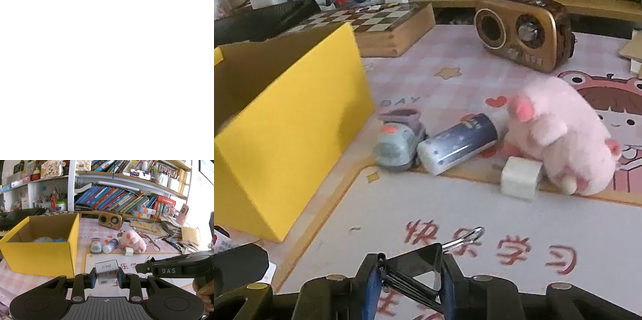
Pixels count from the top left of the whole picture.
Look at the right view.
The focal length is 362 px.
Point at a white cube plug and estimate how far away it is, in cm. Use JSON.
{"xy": [522, 177], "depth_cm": 27.8}
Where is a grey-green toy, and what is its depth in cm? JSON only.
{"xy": [396, 143], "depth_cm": 32.8}
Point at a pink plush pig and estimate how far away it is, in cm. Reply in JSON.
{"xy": [560, 141], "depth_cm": 25.8}
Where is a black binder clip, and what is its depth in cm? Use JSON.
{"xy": [420, 274], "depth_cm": 12.9}
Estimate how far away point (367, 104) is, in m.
0.43
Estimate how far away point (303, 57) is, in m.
0.31
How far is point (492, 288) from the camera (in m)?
0.09
